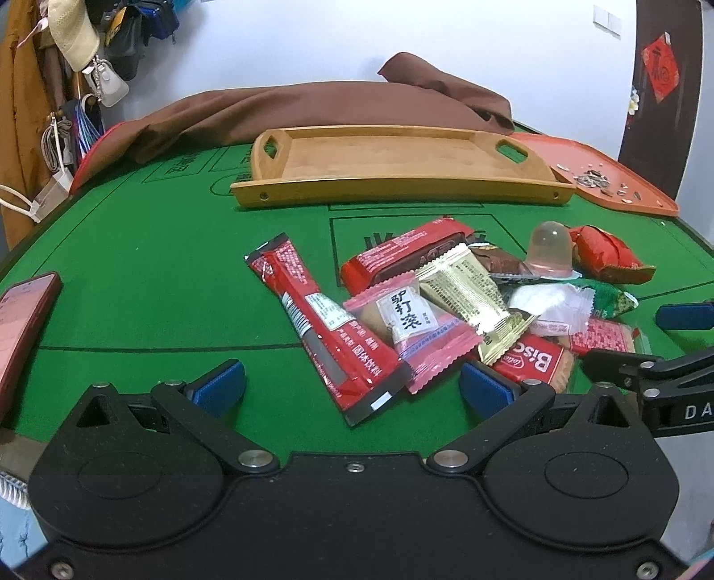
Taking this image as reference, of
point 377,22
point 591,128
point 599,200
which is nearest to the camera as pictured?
point 599,200

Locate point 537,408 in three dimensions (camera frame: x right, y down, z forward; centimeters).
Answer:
(4.9, 3.5, 7.6)

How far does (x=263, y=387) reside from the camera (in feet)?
0.50

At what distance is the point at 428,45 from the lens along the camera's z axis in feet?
2.86

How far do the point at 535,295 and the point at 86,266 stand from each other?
36.0 centimetres

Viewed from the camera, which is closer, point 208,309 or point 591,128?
point 208,309

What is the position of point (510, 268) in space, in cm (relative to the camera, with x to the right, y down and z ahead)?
(10.0, -0.8, 19.8)

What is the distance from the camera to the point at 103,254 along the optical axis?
0.25 metres

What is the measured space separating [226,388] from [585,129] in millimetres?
1536

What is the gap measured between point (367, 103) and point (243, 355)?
0.53 m

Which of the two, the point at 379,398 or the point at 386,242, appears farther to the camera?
the point at 386,242

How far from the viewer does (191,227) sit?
0.28 meters

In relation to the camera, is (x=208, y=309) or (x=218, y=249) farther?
(x=218, y=249)

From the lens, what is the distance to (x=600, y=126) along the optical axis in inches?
40.71

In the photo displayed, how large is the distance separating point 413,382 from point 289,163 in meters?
0.33

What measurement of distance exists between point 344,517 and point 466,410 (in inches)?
4.41

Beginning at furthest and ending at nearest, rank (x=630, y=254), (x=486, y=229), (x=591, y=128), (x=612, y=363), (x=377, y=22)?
1. (x=591, y=128)
2. (x=377, y=22)
3. (x=486, y=229)
4. (x=630, y=254)
5. (x=612, y=363)

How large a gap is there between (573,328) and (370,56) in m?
1.05

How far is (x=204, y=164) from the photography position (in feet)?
1.44

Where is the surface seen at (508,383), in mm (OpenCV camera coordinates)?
(53, 35, 102)

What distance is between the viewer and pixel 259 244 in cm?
25.7

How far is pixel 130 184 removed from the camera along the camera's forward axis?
401mm

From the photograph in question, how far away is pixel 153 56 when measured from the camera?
77.0 centimetres
